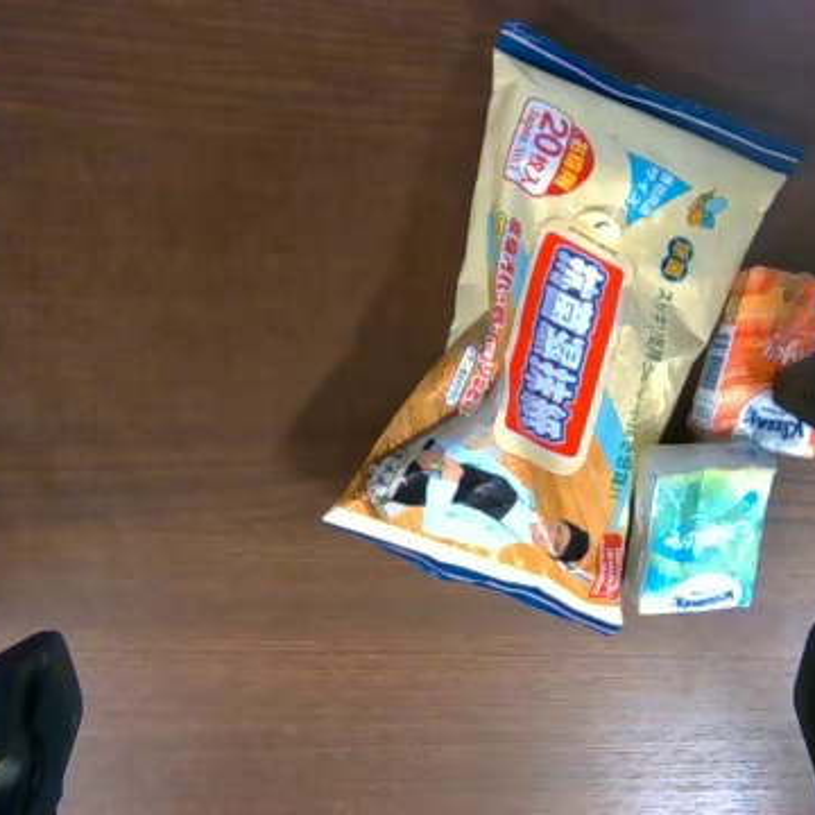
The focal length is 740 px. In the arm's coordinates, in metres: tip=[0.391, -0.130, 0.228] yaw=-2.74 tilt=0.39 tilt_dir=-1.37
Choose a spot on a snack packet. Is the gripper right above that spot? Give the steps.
Snack packet: pixel (630, 184)
Where the gripper would land: (401, 459)
Gap right in the image ~ 0.093 m
Gap up in the image ~ 0.112 m
Image right, in the arm's axes = (cos(yaw), sin(yaw)) = (cos(-2.74), sin(-2.74)) = (-0.920, -0.391)
Image up, in the arm's axes = (-sin(yaw), cos(yaw)) = (0.391, -0.920)
Move = gap right * image right + gap up * image up = 0.093 * (-0.920, -0.391) + 0.112 * (0.391, -0.920) = (-0.042, -0.139) m
Target = tip + move = (0.391, -0.130) + (-0.042, -0.139) = (0.349, -0.269) m
Length of the move = sqrt((-0.042)**2 + (-0.139)**2) = 0.145 m
Lined up (within 0.02 m)? 0.145 >= 0.02, so no
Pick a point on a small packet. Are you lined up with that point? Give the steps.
Small packet: pixel (705, 483)
Where the gripper would land: (401, 459)
Gap right in the image ~ 0.124 m
Gap up in the image ~ -0.010 m
Image right, in the arm's axes = (cos(yaw), sin(yaw)) = (cos(-2.74), sin(-2.74)) = (-0.920, -0.391)
Image up, in the arm's axes = (-sin(yaw), cos(yaw)) = (0.391, -0.920)
Move = gap right * image right + gap up * image up = 0.124 * (-0.920, -0.391) + (-0.010) * (0.391, -0.920) = (-0.118, -0.039) m
Target = tip + move = (0.391, -0.130) + (-0.118, -0.039) = (0.273, -0.169) m
Length of the move = sqrt((-0.118)**2 + (-0.039)**2) = 0.124 m
Lined up (within 0.02 m)? 0.124 >= 0.02, so no
